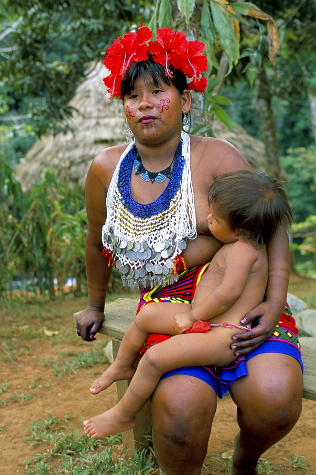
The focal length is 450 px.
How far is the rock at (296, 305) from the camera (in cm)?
447.7
